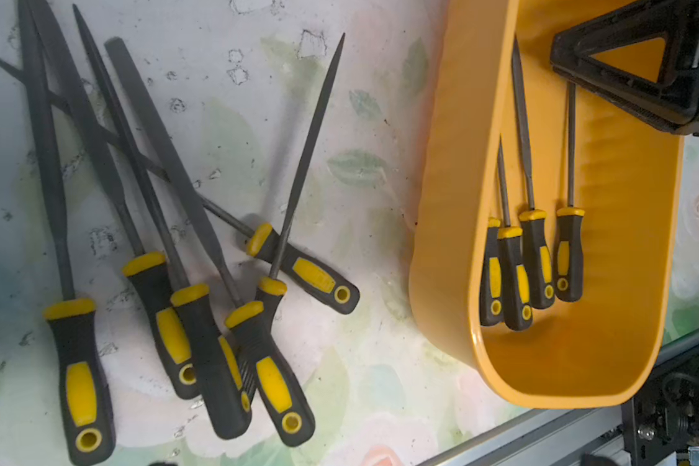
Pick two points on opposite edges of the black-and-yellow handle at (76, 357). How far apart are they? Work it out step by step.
Physical size ≈ 6.0 cm
Opposite edges: (67, 300), (95, 463)
Size in pixels = √((95 - 67)² + (463 - 300)²) = 165 px
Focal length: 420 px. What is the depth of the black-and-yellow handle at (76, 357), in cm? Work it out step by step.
Distance from the camera = focal length × physical size / size in pixels = 420 × 6.0 / 165 = 15.3 cm
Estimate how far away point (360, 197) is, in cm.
22.6
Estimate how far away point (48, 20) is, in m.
0.16
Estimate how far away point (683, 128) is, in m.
0.20
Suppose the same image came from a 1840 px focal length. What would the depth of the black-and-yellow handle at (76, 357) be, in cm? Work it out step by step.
Distance from the camera = focal length × physical size / size in pixels = 1840 × 6.0 / 165 = 66.9 cm
